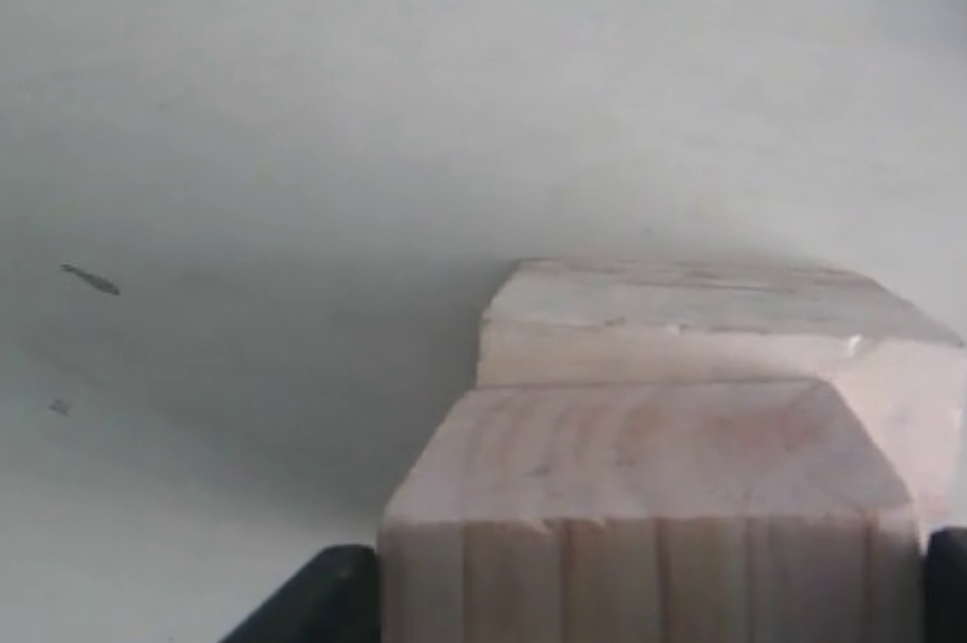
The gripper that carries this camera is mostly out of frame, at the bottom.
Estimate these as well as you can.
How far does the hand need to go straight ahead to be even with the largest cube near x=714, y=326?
Approx. 6.4 cm.
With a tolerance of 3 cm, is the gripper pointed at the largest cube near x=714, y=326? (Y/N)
Y
